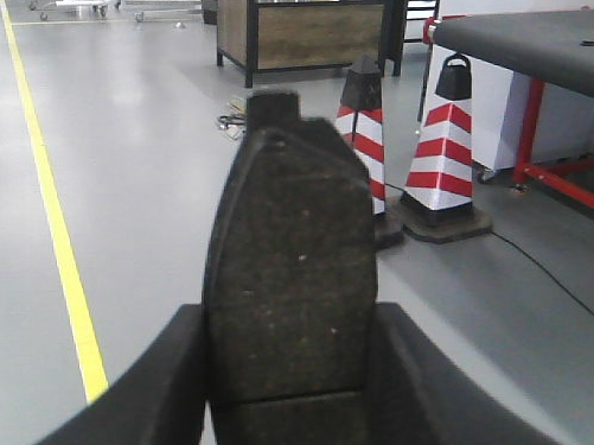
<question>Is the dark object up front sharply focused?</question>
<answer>No, it looks a bit blurry</answer>
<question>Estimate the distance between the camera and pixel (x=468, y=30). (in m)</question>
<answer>2.0 metres.</answer>
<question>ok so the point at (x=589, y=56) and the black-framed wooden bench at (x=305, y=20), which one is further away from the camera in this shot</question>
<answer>The black-framed wooden bench.</answer>
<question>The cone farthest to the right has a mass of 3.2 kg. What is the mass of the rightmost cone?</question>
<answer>3.2 kg</answer>
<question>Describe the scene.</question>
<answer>A dark object, probably part of the gripper, fills the middle foreground above a smooth grey floor. Two cones with dark bases stand behind it, and a yellow line runs along the floor on the left. Furniture with wooden panels and a black frame is in the background, and a grey surface with red supports is on the right.</answer>
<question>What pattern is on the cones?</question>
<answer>Red and white stripes</answer>
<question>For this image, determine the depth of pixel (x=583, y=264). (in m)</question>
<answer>2.1 metres.</answer>
